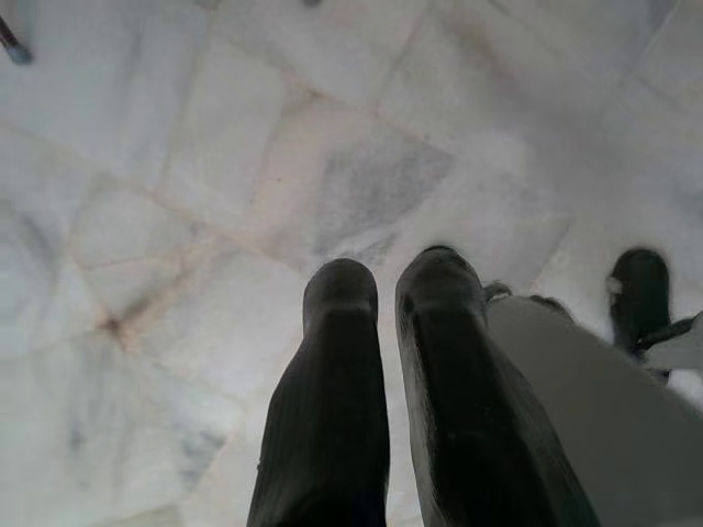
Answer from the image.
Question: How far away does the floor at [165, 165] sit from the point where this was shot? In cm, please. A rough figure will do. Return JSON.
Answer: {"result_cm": 65}

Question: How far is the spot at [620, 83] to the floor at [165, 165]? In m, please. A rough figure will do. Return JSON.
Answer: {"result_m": 0.63}

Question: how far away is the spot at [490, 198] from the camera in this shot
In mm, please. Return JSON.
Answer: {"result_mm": 601}

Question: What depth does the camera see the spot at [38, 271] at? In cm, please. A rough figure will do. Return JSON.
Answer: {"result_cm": 69}

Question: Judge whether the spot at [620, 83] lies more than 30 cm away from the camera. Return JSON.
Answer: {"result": true}

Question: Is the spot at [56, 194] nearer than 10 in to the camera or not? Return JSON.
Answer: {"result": false}

